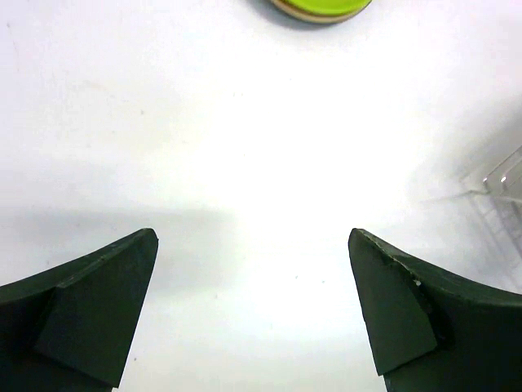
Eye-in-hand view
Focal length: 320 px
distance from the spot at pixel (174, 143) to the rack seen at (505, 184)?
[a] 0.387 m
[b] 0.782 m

a

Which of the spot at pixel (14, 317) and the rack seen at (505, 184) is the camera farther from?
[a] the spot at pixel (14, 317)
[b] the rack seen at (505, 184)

b

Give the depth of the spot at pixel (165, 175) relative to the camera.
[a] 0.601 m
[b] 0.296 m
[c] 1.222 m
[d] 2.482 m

b

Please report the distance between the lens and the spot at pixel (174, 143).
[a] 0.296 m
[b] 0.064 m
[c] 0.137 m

a

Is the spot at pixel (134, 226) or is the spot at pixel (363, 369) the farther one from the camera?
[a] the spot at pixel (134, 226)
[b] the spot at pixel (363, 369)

b

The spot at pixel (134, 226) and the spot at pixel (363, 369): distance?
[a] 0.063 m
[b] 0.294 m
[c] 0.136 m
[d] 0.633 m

b

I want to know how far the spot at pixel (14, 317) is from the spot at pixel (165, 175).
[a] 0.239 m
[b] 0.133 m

a

